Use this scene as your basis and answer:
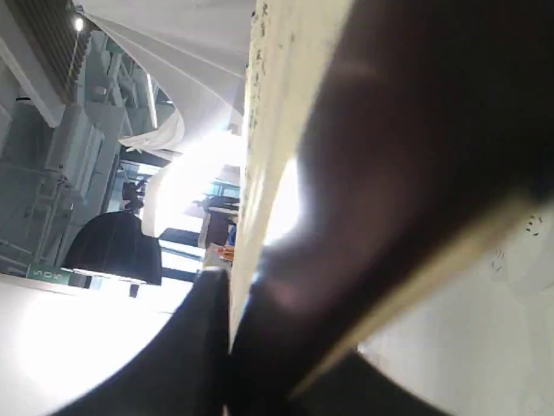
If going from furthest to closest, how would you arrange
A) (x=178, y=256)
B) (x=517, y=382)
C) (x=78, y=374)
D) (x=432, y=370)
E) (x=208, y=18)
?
(x=178, y=256) > (x=78, y=374) > (x=208, y=18) > (x=432, y=370) > (x=517, y=382)

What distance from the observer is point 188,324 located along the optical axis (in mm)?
89

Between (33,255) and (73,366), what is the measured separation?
1.538 meters

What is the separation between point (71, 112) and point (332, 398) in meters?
6.132

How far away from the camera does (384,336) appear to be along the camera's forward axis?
3.090ft

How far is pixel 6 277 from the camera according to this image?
14.970 feet

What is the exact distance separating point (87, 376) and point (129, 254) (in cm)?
93.8

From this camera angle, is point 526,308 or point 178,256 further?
point 178,256

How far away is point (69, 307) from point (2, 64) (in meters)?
2.165

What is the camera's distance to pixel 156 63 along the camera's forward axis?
2.235 metres

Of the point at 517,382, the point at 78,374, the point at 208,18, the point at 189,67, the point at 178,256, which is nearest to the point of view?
the point at 517,382

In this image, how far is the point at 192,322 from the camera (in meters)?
0.090

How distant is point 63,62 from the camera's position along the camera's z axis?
495.6 cm

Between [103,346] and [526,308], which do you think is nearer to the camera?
[526,308]

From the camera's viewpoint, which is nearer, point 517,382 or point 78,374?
point 517,382

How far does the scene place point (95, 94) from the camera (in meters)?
6.102

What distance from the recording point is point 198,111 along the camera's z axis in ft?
8.426

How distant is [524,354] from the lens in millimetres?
556

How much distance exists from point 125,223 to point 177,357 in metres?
4.401

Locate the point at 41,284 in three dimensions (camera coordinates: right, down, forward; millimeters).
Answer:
(-1982, 644, 4514)

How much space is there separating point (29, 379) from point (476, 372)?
165.31 inches

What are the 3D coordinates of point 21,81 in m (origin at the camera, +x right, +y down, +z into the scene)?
(-2.192, -1.079, 4.512)

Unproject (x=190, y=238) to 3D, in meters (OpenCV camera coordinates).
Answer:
(-0.782, 0.276, 4.865)
